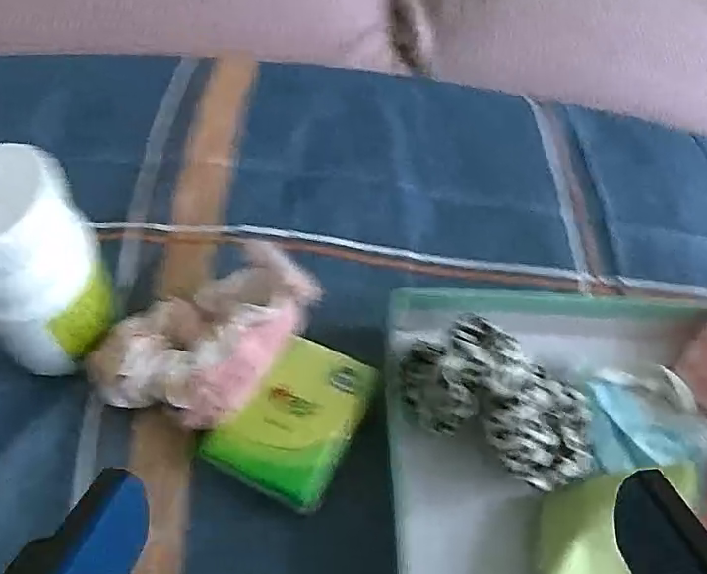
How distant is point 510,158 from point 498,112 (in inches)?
1.75

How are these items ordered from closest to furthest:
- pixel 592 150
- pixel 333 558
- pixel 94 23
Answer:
pixel 333 558
pixel 592 150
pixel 94 23

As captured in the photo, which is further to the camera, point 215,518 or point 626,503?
point 215,518

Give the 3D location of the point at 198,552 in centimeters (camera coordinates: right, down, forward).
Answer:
(-6.2, 10.4, 21.6)

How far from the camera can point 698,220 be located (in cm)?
34.8

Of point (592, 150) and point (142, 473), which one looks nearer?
point (142, 473)

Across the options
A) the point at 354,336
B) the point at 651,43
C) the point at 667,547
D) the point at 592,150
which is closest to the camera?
the point at 667,547

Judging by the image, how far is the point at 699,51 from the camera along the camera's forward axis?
18.98 inches

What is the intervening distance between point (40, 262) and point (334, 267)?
0.14 m

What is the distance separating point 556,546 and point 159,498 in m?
0.16

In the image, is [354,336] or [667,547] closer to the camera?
[667,547]

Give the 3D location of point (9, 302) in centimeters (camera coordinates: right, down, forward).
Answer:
(-12.8, 0.5, 19.9)

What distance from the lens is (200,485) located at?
0.759 ft

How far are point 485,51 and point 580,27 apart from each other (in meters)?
0.10

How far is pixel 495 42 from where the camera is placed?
0.45 m

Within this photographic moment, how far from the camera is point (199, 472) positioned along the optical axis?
0.23 meters

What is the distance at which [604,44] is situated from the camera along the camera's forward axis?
0.46 meters

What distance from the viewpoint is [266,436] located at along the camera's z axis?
0.22 metres

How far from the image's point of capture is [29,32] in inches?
15.73

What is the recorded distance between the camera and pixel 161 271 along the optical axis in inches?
11.11

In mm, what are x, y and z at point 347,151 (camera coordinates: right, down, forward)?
(-4, -77, 337)

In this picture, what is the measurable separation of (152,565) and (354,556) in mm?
81

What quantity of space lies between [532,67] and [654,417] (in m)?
0.30
